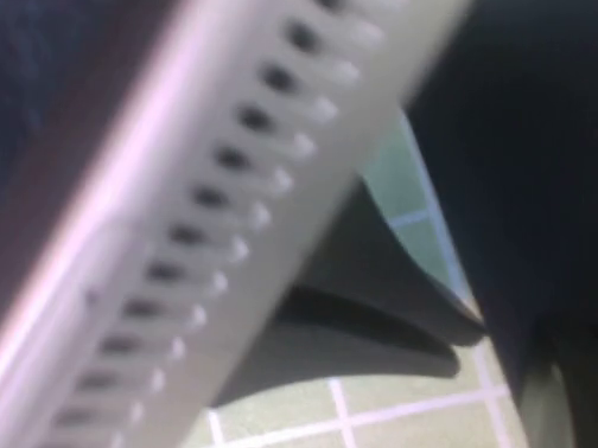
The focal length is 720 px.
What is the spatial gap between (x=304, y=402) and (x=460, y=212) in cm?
6.7

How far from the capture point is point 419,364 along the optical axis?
6.11 inches

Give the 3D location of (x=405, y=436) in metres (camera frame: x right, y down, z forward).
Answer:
(0.027, 0.055, 0.184)

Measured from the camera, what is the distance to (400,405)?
0.607ft

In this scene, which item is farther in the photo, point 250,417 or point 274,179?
point 250,417

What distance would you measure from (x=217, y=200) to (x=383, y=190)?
0.490 ft

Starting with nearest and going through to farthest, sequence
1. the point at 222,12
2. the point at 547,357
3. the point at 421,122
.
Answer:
1. the point at 222,12
2. the point at 547,357
3. the point at 421,122

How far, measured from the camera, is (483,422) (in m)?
0.176

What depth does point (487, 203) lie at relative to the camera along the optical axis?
0.581 ft

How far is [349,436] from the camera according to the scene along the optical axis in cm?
19.0

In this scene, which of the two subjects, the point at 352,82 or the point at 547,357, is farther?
the point at 547,357

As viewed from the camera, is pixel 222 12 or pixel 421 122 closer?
pixel 222 12

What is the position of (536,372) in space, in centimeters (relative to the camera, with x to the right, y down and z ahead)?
(3.8, 2.4, 11.4)

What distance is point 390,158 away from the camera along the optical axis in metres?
0.195

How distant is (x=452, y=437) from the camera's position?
0.586 feet

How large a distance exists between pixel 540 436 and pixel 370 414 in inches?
3.23

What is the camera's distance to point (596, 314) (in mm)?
163

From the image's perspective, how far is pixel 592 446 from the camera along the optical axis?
0.075 meters

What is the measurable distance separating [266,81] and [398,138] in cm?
15.5

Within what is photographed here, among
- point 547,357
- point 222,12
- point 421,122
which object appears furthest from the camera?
point 421,122

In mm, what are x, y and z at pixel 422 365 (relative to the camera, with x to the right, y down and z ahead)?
(27, 31, 157)

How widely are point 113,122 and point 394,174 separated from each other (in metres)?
0.153
